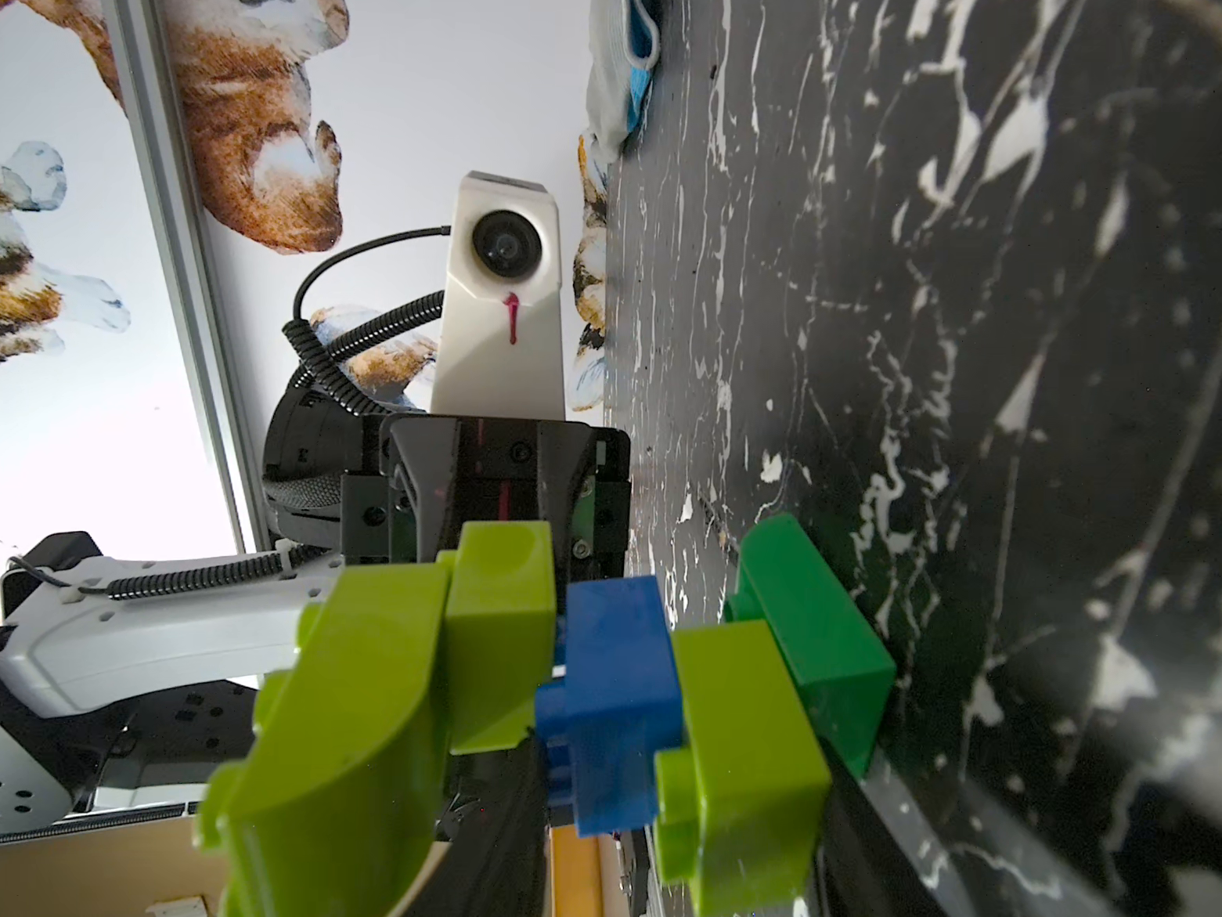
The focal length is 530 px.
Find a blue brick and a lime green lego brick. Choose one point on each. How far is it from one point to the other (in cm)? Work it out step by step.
Blue brick: at (608, 716), depth ≈ 7.8 cm
Lime green lego brick: at (744, 784), depth ≈ 6.9 cm
Offset in the image plane ≈ 1.9 cm
Depth offset = 7.8 - 6.9 = 0.9 cm
Total distance = √(offset in the image plane² + depth offset²) = √(1.9² + 0.9²) = 2.1 cm
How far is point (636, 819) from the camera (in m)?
0.084
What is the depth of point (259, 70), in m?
0.519
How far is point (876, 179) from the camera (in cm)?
8.5
